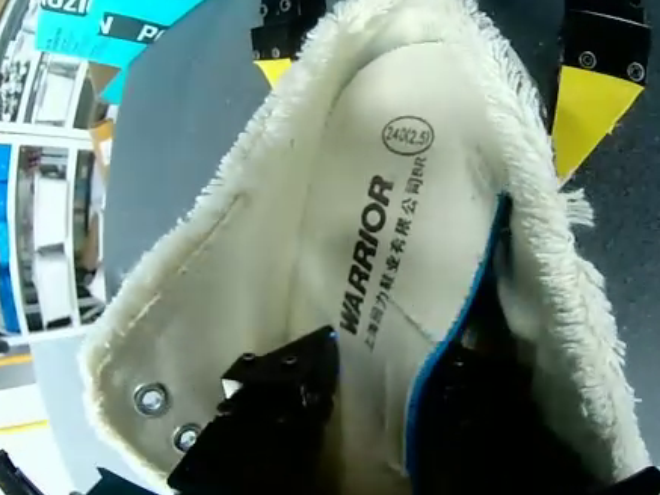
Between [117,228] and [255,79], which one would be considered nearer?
[255,79]

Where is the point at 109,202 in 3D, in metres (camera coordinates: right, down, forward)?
(-0.286, -0.048, 0.336)

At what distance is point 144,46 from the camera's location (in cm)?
26.7

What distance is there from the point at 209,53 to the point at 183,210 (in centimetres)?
11.4

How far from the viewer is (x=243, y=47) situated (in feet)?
0.539

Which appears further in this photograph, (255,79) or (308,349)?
(255,79)

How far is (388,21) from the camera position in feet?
0.225

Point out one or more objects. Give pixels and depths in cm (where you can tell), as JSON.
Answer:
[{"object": "insole", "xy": [378, 298], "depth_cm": 8.8}, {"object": "shoe", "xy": [565, 298]}]

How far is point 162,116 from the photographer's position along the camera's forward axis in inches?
9.09

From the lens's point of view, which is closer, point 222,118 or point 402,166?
point 402,166

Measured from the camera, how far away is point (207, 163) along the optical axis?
0.613 feet

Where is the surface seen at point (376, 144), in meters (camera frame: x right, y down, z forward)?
(0.013, -0.030, 0.088)

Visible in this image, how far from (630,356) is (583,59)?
96 millimetres

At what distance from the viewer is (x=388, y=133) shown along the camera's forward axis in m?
0.087

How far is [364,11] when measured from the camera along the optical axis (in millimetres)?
66

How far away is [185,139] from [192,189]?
0.132 feet

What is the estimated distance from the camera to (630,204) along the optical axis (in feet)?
0.217
